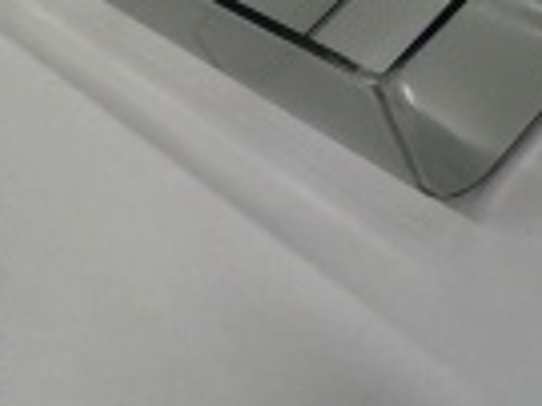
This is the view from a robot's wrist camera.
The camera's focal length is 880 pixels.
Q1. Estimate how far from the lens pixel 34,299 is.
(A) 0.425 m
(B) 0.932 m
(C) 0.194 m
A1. C

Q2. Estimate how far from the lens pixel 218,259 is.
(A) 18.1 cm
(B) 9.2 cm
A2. A

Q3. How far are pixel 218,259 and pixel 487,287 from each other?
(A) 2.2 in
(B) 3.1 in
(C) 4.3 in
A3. A

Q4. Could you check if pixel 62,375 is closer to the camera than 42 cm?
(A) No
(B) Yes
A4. B

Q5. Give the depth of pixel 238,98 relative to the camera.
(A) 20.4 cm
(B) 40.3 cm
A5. A

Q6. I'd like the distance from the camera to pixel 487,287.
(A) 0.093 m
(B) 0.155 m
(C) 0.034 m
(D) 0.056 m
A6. B

